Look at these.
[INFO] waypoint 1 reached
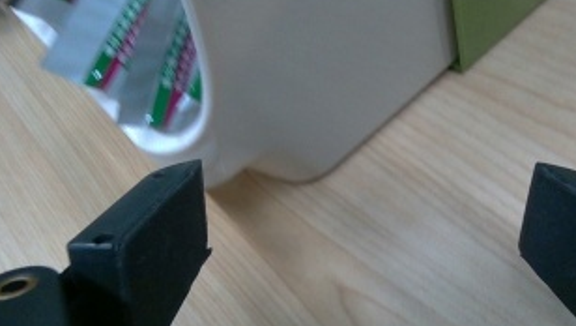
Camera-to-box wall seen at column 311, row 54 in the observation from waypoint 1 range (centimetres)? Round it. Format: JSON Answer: {"answer_cm": 12}
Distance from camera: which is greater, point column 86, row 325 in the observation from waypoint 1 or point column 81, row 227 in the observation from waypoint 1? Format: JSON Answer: {"answer": "point column 81, row 227 in the observation from waypoint 1"}
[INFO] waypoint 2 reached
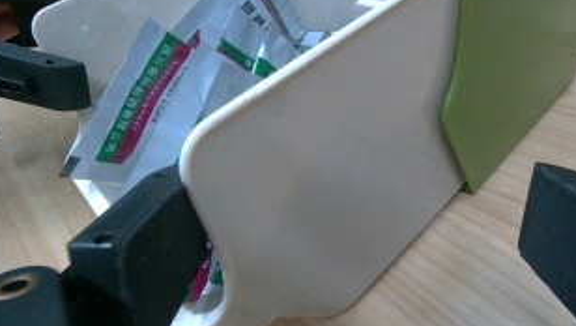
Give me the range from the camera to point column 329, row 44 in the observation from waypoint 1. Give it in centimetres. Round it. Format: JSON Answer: {"answer_cm": 12}
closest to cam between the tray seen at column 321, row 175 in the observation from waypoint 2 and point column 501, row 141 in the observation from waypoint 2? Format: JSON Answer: {"answer": "tray seen at column 321, row 175 in the observation from waypoint 2"}
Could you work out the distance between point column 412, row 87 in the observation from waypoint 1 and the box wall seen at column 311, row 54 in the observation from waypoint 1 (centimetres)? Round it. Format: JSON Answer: {"answer_cm": 7}
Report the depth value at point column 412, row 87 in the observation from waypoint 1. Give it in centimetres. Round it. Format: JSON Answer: {"answer_cm": 17}
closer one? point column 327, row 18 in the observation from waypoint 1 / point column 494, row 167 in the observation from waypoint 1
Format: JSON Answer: {"answer": "point column 327, row 18 in the observation from waypoint 1"}
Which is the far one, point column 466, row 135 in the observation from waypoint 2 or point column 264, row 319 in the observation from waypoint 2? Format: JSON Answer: {"answer": "point column 466, row 135 in the observation from waypoint 2"}
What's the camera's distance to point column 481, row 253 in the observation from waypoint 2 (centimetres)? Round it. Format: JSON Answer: {"answer_cm": 17}
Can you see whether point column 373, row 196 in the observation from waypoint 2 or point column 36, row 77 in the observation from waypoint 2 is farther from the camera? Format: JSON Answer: {"answer": "point column 36, row 77 in the observation from waypoint 2"}
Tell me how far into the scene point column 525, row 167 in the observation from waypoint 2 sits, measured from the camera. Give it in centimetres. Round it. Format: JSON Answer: {"answer_cm": 20}
